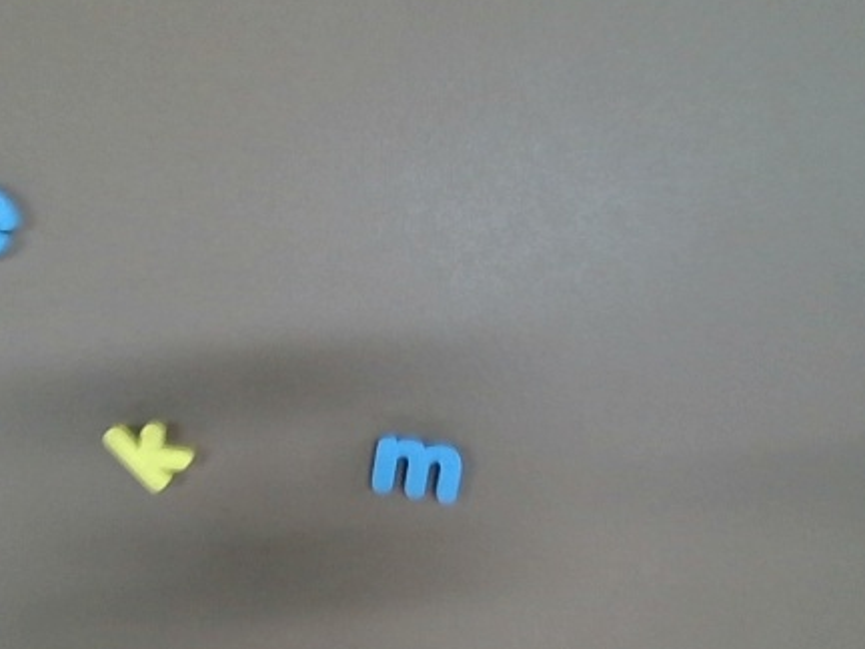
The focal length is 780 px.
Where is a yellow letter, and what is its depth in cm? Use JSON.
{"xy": [147, 453], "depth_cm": 32.4}
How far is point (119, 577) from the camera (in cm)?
33.9
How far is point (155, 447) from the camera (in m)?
0.324
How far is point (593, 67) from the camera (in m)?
0.309
